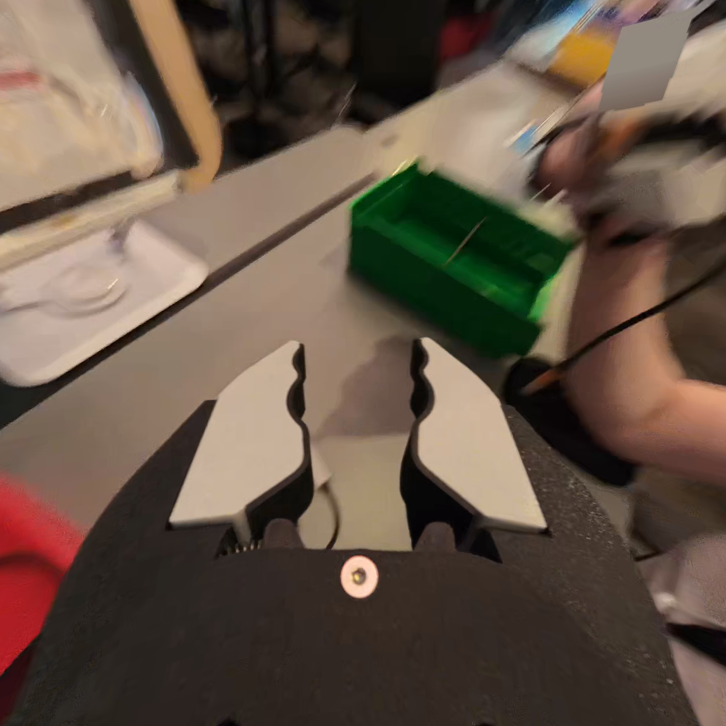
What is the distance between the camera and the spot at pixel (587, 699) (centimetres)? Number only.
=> 3.8
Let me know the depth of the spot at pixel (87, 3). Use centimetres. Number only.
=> 21.3
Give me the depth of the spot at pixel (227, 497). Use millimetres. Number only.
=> 65
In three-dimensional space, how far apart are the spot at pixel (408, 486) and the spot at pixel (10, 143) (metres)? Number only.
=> 0.331
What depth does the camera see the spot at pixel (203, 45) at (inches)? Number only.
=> 92.1
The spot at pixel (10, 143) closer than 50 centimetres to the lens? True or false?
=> true
